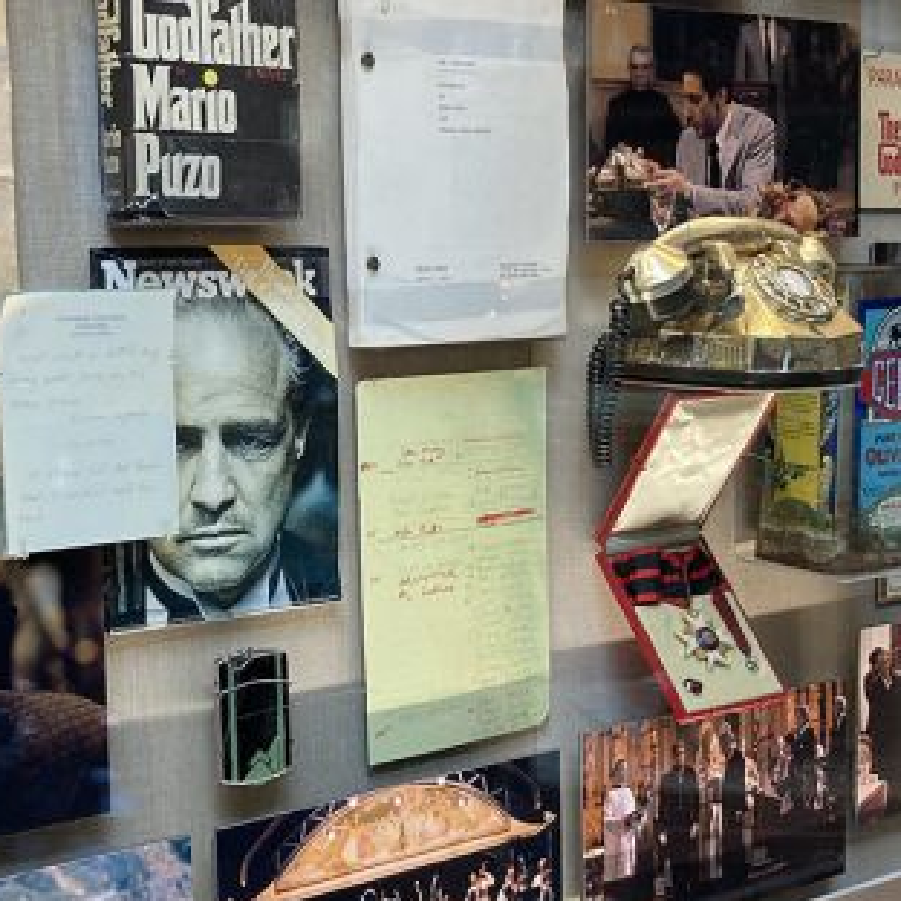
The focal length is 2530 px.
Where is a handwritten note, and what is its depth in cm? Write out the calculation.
Position in the image: (451, 558)
Edges: (449, 746), (457, 376)
Size in pixels = √((457 - 449)² + (746 - 376)²) = 370 px
True size ≈ 27.6 cm
Depth = focal length · true size / size in pixels = 2530 · 27.6 / 370 = 188.7 cm
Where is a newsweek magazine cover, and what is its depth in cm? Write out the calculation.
Position in the image: (238, 437)
Edges: (232, 616), (246, 246)
Size in pixels = √((246 - 232)² + (616 - 246)²) = 370 px
True size ≈ 25.9 cm
Depth = focal length · true size / size in pixels = 2530 · 25.9 / 370 = 177.1 cm
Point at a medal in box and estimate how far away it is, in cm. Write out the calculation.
Position in the image: (682, 558)
Edges: (677, 394), (694, 717)
Size in pixels = √((694 - 677)² + (717 - 394)²) = 323 px
True size ≈ 25.4 cm
Depth = focal length · true size / size in pixels = 2530 · 25.4 / 323 = 199.0 cm
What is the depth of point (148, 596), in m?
1.737
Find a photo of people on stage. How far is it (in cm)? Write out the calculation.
Position in the image: (711, 810)
Edges: (584, 879), (853, 737)
Size in pixels = √((853 - 584)² + (879 - 737)²) = 304 px
True size ≈ 25.0 cm
Depth = focal length · true size / size in pixels = 2530 · 25.0 / 304 = 208.1 cm
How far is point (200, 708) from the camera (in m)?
1.783
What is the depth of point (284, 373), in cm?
178.3
